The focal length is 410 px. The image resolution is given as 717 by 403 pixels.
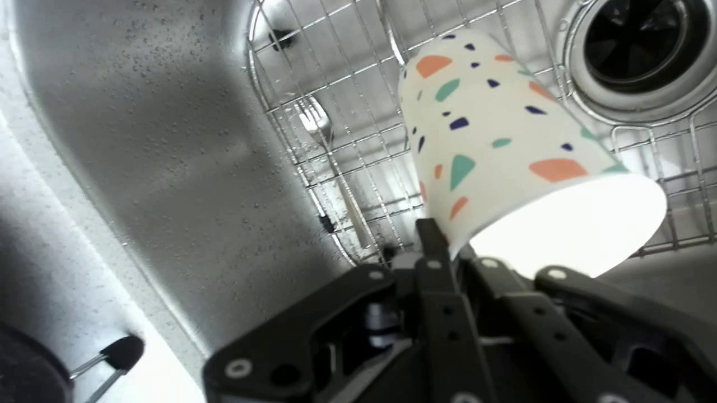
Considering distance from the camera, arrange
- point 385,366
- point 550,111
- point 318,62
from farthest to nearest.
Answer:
point 318,62 > point 550,111 > point 385,366

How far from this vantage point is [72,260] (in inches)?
10.10

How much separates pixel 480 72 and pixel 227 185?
0.26 m

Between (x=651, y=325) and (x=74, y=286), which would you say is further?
(x=74, y=286)

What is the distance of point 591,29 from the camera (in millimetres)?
374

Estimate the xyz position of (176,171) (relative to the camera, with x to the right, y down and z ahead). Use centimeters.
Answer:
(-14.4, -2.5, 32.0)

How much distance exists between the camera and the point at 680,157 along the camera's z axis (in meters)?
0.35

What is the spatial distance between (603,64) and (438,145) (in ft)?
1.02

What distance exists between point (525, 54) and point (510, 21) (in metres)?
0.03

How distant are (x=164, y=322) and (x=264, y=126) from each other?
219mm

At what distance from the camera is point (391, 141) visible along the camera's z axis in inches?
16.36

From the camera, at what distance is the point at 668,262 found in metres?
0.38

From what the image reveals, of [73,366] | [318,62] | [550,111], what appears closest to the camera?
[550,111]

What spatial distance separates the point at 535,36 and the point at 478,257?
285 millimetres

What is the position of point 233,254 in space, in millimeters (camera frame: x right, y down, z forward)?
(-109, 44, 351)

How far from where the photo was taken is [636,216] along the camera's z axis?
15.8cm

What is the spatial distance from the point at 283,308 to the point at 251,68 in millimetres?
235

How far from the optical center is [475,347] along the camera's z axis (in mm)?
84

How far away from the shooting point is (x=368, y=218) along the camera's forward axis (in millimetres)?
462

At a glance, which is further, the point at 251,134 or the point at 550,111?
the point at 251,134

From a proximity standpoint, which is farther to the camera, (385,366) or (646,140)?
(646,140)

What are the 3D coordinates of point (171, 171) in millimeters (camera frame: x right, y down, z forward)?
(-146, -24, 316)

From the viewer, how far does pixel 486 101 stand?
165 millimetres
